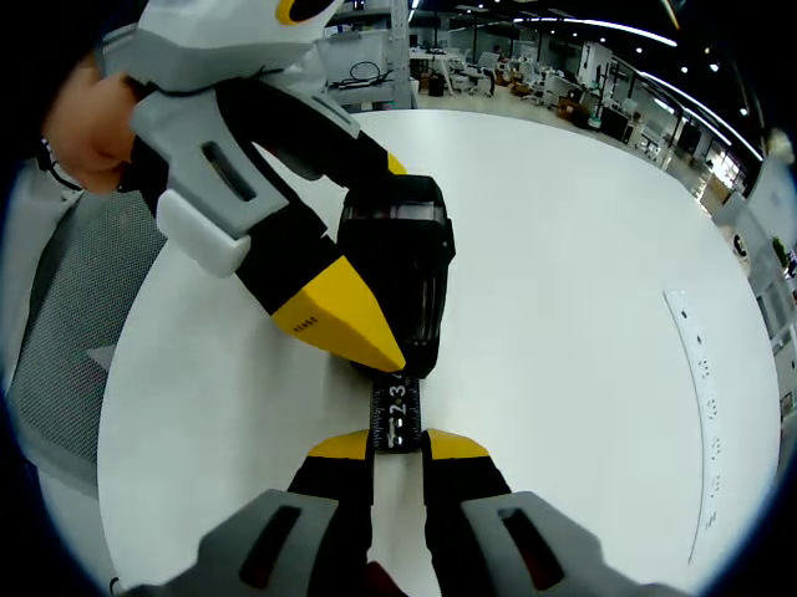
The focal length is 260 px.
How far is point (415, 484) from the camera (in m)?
0.109
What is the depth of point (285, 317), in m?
0.077
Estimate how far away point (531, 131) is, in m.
0.361
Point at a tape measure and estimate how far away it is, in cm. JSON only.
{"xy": [396, 429], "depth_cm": 11.0}
